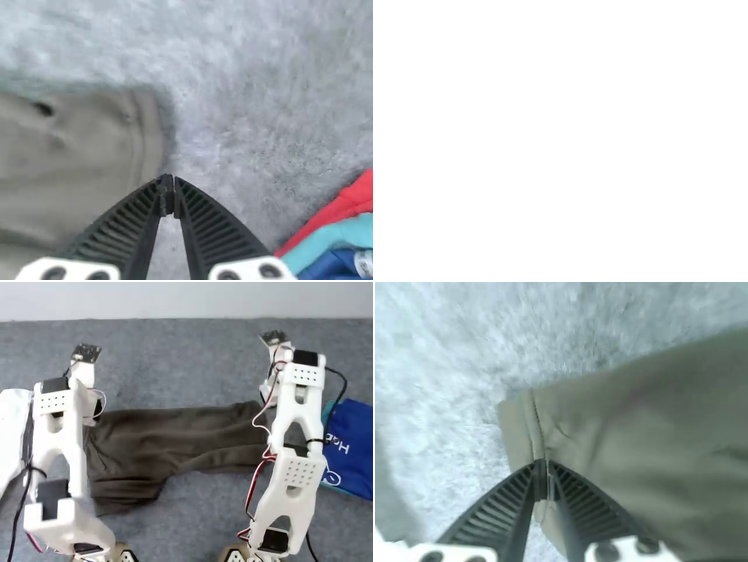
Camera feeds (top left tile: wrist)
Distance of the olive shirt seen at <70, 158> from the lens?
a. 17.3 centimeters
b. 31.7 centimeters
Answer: a.
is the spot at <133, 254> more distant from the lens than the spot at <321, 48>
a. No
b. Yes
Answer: a.
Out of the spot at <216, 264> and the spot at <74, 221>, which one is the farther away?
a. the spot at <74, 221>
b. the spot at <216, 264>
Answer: a.
